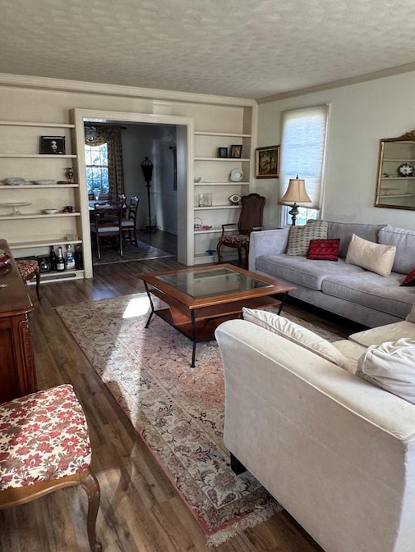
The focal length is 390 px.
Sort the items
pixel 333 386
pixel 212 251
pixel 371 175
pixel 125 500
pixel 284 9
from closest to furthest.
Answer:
pixel 333 386
pixel 125 500
pixel 284 9
pixel 371 175
pixel 212 251

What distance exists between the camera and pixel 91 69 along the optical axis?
4070 millimetres

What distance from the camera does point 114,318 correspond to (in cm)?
388

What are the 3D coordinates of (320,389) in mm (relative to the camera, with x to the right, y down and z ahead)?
(362, 364, 1278)

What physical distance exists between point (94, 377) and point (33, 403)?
1.20 metres

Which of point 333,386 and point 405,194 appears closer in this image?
point 333,386

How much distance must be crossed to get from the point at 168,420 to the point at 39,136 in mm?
4196

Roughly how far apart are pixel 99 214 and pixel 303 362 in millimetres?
5798

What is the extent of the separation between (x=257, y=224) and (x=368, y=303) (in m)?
3.02

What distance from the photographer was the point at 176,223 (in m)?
8.83

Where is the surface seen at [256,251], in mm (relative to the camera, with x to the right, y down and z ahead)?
(585, -298, 4640)

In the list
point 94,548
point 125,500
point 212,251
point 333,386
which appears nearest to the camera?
point 333,386

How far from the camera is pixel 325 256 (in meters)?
4.28

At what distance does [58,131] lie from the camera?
16.5ft

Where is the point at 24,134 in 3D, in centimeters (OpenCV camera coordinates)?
(-234, -181, 483)

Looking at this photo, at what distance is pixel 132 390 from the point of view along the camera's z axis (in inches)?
104

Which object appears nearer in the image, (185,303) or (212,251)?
(185,303)

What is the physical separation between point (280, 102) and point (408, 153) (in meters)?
2.23

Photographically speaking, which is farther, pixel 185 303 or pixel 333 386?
pixel 185 303

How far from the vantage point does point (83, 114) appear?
4.87m

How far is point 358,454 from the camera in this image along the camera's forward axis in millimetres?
1182

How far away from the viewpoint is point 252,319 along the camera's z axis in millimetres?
1796

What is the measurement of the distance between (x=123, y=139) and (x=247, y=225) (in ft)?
14.6
